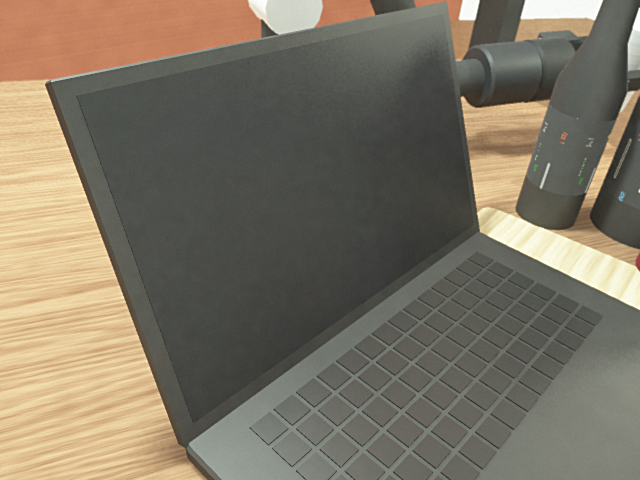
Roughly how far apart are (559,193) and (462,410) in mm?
276

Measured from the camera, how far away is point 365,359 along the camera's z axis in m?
0.375

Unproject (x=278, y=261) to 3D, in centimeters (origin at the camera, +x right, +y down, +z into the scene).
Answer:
(-2.6, 1.3, 35.0)

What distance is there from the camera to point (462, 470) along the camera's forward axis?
12.30 inches

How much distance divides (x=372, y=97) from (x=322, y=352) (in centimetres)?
18.4

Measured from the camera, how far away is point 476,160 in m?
0.672

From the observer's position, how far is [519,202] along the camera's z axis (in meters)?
0.571

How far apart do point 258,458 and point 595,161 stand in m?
0.404

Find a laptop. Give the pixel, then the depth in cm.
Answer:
(341, 268), 39.1 cm

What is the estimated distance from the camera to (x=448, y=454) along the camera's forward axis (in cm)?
32.1

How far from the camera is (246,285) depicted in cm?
33.4

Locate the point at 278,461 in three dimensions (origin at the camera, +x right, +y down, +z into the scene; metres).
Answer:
(-0.023, 0.123, 0.309)

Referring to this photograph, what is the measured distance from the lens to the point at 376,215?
16.29 inches

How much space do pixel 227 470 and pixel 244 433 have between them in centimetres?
2.5

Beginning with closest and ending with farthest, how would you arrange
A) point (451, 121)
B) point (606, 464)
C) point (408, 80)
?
1. point (606, 464)
2. point (408, 80)
3. point (451, 121)

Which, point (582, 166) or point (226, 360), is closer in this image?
point (226, 360)

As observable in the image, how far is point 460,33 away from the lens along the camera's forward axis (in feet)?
15.840

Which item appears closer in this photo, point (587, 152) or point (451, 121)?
point (451, 121)
